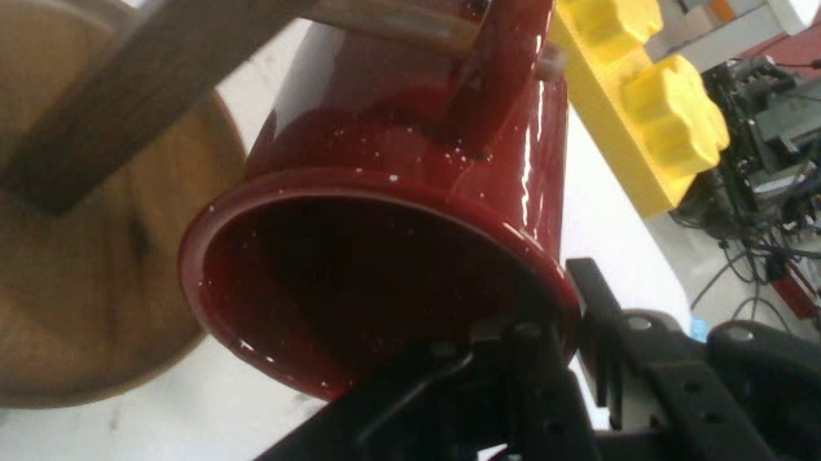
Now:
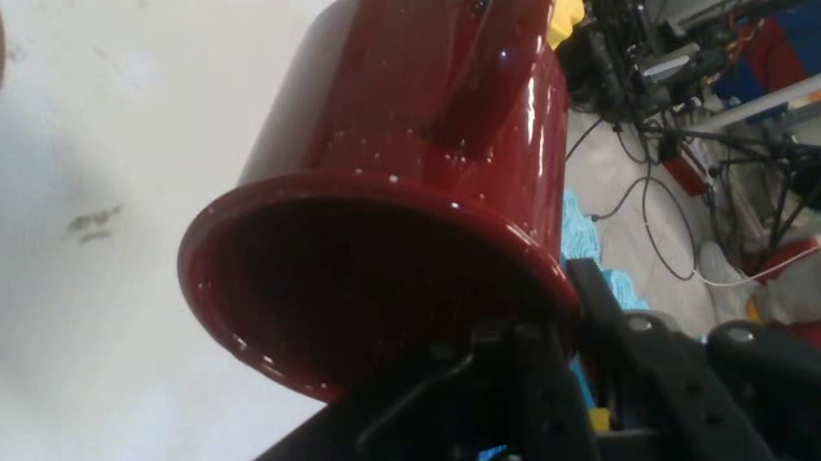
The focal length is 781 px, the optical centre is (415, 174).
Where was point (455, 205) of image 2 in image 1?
moved
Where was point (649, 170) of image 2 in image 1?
[757, 290]
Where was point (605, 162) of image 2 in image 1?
[707, 276]
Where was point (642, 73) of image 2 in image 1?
[754, 189]
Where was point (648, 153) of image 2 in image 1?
[755, 271]
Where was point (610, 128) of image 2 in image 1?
[716, 244]
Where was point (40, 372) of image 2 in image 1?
out of view
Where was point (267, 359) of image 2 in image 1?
moved
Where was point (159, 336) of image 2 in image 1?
out of view
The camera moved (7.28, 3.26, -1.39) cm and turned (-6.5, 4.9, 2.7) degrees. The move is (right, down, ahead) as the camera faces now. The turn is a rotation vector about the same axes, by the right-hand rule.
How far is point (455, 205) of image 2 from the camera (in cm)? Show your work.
In image 1: it moved, so can't triangulate
Depth ≈ 14.3 cm
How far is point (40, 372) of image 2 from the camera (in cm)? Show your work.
In image 1: out of view, so can't triangulate
Depth ≈ 29.1 cm
